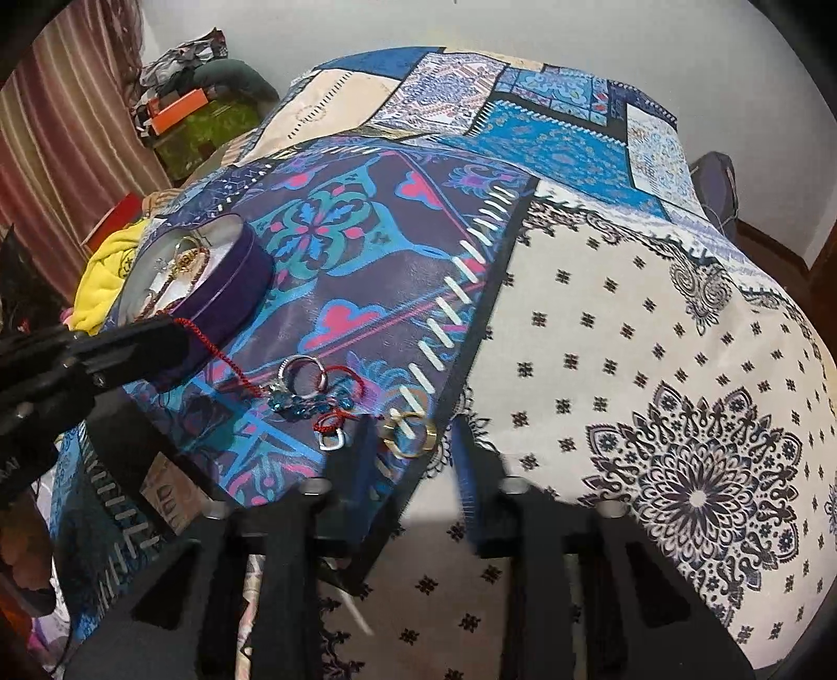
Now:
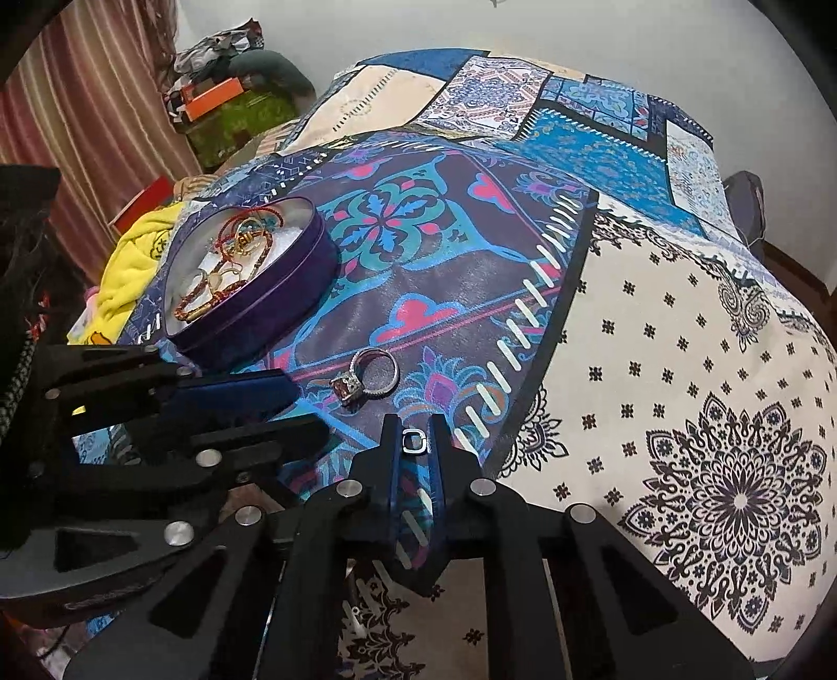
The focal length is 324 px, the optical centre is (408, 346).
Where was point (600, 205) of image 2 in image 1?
[538, 193]
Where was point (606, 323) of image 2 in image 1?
[536, 315]
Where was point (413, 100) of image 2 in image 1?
[367, 102]
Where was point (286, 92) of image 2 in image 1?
[251, 100]
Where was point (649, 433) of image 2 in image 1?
[589, 428]
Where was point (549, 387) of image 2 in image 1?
[474, 385]
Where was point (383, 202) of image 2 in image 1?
[314, 210]
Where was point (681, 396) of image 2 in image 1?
[626, 387]
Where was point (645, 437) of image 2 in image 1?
[584, 432]
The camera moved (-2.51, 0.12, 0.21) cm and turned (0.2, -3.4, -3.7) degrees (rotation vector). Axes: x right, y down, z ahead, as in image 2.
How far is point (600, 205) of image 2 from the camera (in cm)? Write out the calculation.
Match in image 1: (538, 193)
Lens distortion: too large to triangulate
Depth by eye ≈ 15.9 cm
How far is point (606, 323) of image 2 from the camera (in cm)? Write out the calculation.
Match in image 1: (536, 315)
Lens distortion: too large to triangulate
Depth by eye ≈ 12.4 cm
